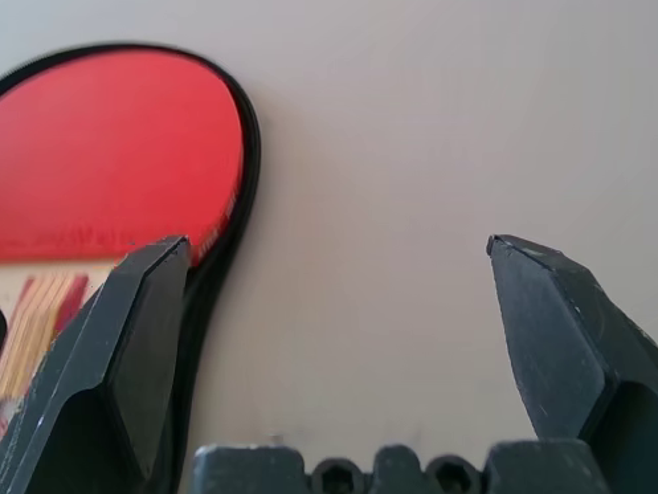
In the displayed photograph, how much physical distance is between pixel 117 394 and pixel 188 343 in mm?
134

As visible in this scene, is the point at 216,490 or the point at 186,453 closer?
the point at 216,490

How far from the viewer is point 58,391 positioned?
0.229 feet

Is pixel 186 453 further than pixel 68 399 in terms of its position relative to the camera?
Yes

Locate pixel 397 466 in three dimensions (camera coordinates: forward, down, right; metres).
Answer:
(0.063, 0.026, 0.008)

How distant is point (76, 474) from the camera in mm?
70

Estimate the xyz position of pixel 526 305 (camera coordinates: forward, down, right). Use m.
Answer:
(0.107, 0.011, 0.039)

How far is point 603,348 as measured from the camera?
8.3 centimetres

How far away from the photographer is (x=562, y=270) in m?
0.099

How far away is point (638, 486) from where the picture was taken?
0.259 ft

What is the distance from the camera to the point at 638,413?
7.9cm

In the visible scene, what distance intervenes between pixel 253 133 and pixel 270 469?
0.225 m

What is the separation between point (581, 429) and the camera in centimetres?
8.4

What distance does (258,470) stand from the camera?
0.061m

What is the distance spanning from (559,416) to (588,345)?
1.6cm

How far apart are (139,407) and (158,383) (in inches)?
0.43

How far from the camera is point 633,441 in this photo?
0.261ft

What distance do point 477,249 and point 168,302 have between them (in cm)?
16.8

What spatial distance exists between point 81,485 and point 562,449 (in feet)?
0.206

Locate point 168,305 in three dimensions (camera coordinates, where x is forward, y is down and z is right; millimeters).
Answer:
(104, 12, -32)
